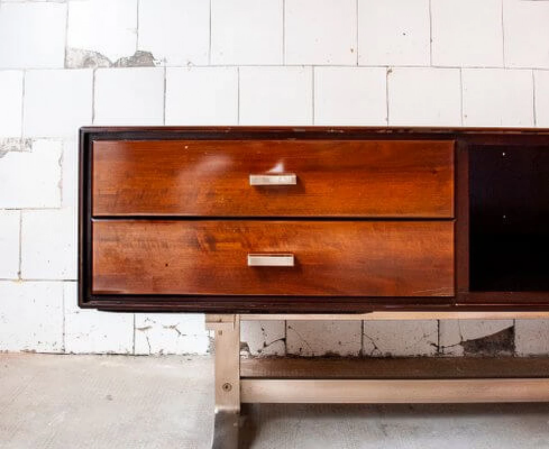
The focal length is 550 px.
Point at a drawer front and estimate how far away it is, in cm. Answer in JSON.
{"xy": [269, 258], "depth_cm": 105.3}
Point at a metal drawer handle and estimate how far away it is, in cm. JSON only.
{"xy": [270, 260], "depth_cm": 105.3}
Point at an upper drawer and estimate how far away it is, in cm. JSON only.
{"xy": [309, 195], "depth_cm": 106.4}
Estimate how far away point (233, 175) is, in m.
1.06
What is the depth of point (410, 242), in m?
1.07
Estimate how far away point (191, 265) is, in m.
1.07
